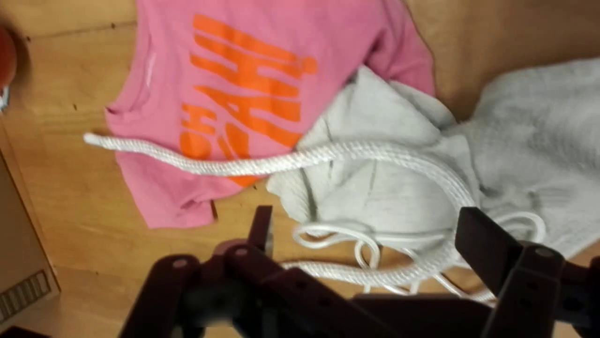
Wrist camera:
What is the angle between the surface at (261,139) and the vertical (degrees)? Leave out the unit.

72

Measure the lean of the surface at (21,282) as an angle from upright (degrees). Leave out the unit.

2

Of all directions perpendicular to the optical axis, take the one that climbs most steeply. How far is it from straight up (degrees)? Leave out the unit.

62

